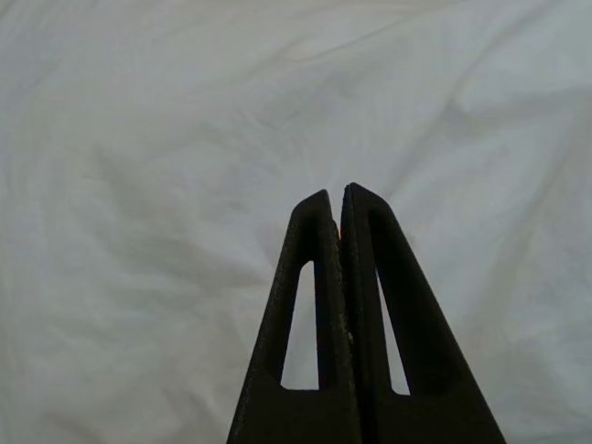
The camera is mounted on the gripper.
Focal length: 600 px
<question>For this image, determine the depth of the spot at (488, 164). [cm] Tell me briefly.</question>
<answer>The spot at (488, 164) sits 28.5 centimeters from the camera.</answer>
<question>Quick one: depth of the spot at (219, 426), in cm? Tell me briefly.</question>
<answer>Looking through the camera, the spot at (219, 426) is about 29.2 centimeters away.</answer>
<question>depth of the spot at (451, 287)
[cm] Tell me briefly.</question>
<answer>In this image, the depth of the spot at (451, 287) is roughly 27.1 centimeters.</answer>
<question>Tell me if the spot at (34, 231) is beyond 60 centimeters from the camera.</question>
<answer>no</answer>
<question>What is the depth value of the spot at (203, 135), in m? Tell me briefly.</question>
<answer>The spot at (203, 135) has a depth from the camera of 0.288 meters.</answer>
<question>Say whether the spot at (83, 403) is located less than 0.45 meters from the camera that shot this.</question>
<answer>yes</answer>
